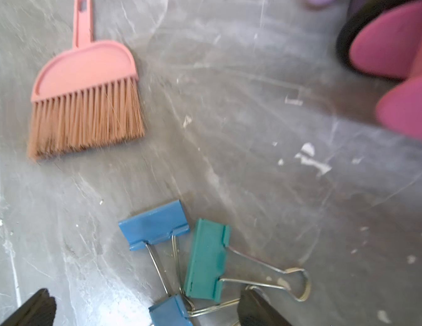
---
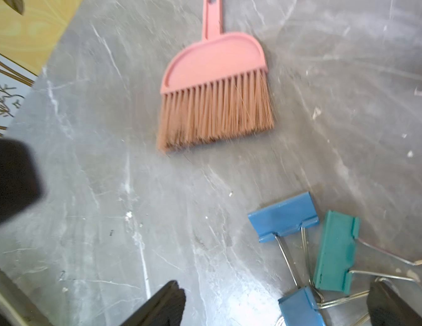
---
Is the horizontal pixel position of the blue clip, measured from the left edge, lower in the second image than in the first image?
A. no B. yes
A

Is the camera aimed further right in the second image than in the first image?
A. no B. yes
A

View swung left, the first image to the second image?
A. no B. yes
B

